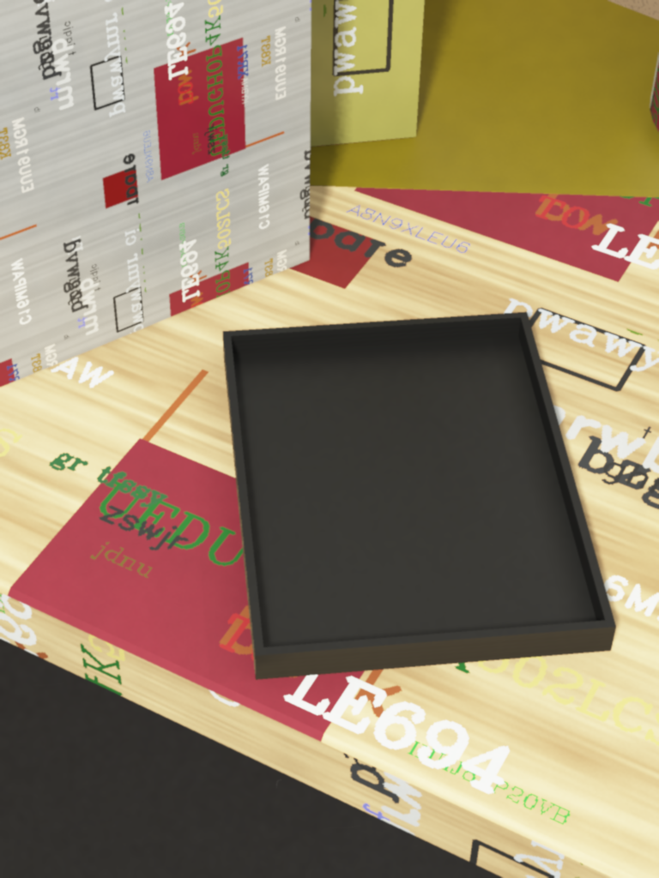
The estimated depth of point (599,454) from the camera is 57.9 cm.
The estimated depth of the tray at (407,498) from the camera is 55.9 cm.
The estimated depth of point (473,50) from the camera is 74.4 cm.
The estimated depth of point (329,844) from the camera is 129.4 cm.
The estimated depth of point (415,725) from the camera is 50.2 cm.
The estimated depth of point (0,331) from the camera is 57.9 cm.
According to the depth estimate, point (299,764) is 51.4 cm from the camera.
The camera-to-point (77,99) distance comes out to 53.6 cm.
